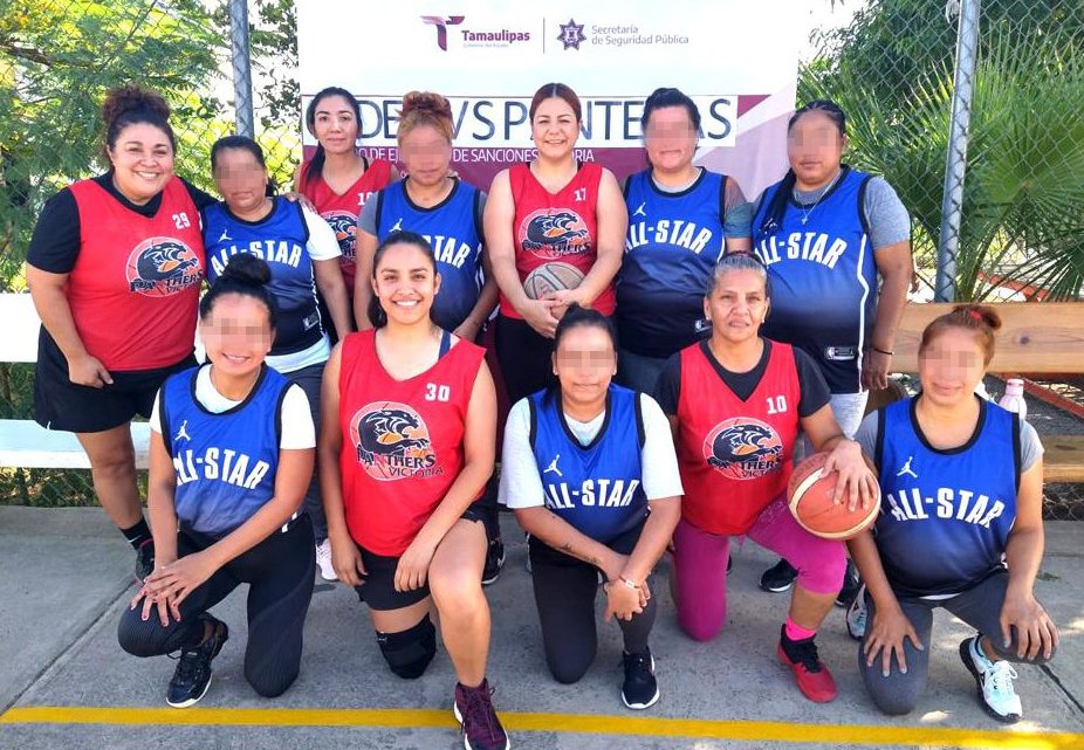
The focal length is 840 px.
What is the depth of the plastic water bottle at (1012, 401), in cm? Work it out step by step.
Edges: (1021, 378), (1021, 418)
Actual size ≈ 16.8 cm
Size in the image = 418 − 378 = 40 px
Distance = focal length × actual size ÷ size in the image = 840 × 16.8 ÷ 40 = 352.8 cm
